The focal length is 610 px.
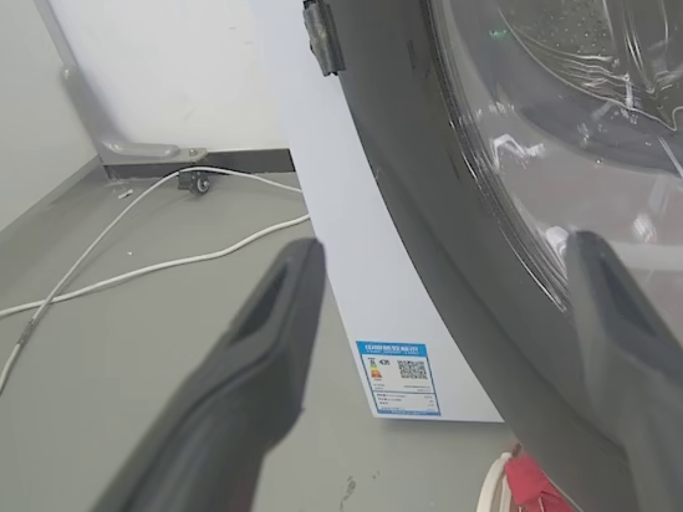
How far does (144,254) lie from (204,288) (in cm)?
17.5

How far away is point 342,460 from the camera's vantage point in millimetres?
669

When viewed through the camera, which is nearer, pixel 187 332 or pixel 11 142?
pixel 187 332

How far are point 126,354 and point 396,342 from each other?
1.540 ft

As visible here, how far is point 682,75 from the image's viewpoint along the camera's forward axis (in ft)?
1.28

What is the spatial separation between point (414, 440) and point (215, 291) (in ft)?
1.42

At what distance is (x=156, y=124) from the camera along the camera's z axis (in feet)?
4.08

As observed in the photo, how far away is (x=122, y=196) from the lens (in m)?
1.28

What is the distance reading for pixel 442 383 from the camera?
0.59 meters

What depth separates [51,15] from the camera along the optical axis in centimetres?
114.4

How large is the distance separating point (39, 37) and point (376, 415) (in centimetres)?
91.1

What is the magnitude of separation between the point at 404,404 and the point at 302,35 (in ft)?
1.26

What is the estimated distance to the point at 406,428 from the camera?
0.67m

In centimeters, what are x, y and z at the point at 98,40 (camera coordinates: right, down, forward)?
(-42.5, -38.3, 115.7)

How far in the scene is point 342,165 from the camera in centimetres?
46.7

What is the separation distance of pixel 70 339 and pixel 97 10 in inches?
22.11

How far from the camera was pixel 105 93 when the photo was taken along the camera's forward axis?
48.47 inches

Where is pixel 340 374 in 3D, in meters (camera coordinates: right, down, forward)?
(-0.001, 0.142, 0.763)

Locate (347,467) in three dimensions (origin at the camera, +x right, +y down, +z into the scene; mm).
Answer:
(7, 219, 660)
